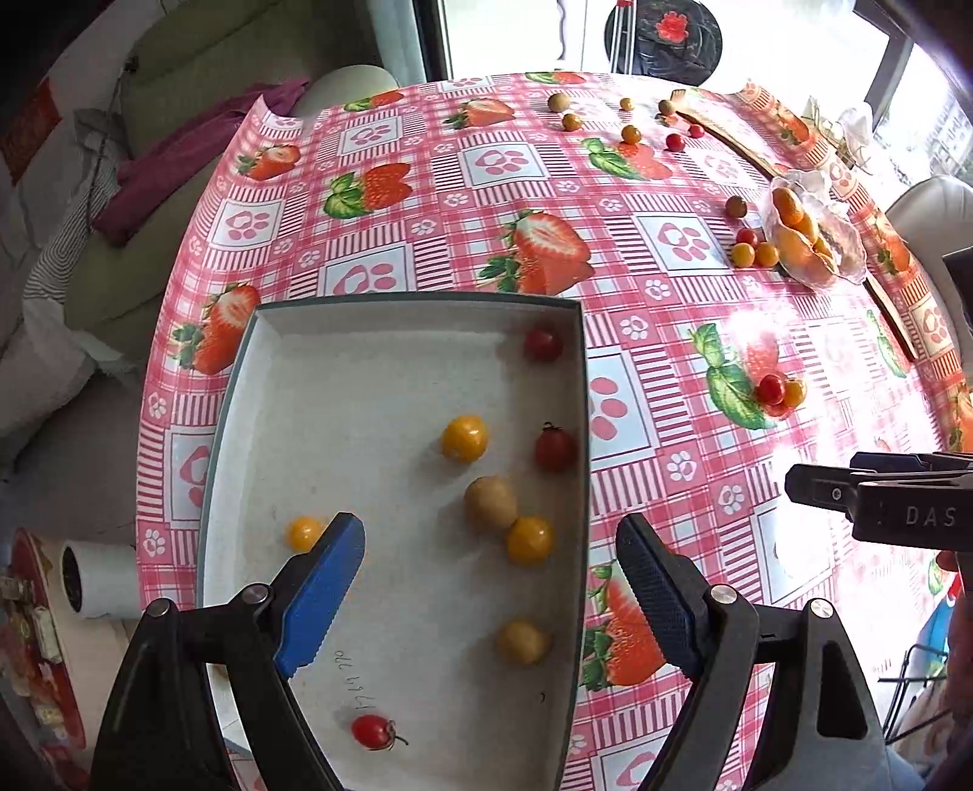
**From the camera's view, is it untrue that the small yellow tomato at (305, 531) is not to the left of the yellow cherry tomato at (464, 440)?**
yes

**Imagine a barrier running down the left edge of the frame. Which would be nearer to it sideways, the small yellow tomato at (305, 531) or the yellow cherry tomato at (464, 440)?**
the small yellow tomato

